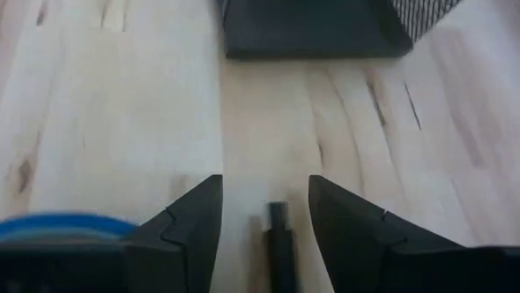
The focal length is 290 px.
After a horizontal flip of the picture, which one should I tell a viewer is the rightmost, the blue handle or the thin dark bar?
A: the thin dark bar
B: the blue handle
B
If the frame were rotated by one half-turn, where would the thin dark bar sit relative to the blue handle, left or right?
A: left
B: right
A
